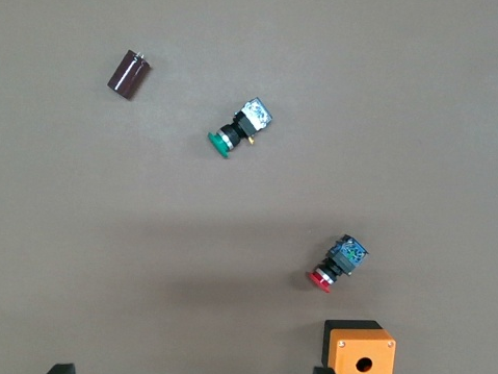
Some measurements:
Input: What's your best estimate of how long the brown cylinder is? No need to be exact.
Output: 0.05 m, roughly.
